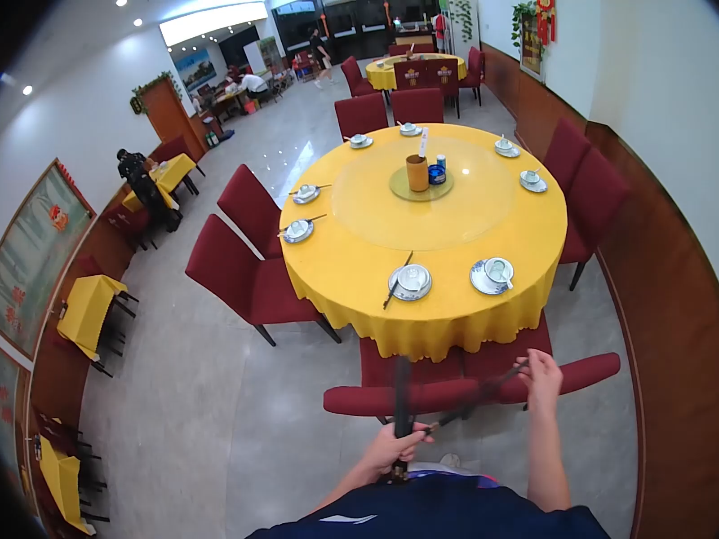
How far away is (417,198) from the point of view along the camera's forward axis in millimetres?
1302

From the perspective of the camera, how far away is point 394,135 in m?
1.753

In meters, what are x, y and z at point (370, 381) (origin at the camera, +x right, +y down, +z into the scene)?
(0.042, 0.511, 1.184)

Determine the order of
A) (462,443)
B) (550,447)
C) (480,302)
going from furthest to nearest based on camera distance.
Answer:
(462,443), (480,302), (550,447)

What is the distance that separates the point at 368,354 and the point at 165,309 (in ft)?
8.411

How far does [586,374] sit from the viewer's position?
1.559ft

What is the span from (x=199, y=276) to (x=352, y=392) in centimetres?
101.0

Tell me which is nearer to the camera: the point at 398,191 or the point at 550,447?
the point at 550,447

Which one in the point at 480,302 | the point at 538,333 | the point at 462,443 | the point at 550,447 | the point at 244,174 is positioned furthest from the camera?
the point at 244,174

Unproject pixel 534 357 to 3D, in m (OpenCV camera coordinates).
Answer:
(0.336, 0.171, 0.435)

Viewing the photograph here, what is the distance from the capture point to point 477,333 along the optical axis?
102.2cm

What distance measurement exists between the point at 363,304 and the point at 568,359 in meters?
1.363

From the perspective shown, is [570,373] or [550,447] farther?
[570,373]

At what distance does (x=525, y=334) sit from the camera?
109.4 centimetres

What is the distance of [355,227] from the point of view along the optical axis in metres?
1.284

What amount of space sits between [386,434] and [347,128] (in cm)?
225.5

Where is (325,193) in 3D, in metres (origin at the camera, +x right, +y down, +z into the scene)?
(-0.194, -0.425, 1.512)

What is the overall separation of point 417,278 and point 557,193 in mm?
946

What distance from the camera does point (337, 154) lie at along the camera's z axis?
5.824 ft

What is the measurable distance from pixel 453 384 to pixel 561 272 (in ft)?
5.411

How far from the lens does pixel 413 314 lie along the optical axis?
960mm

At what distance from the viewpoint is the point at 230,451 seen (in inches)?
56.08

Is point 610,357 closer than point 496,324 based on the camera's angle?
Yes
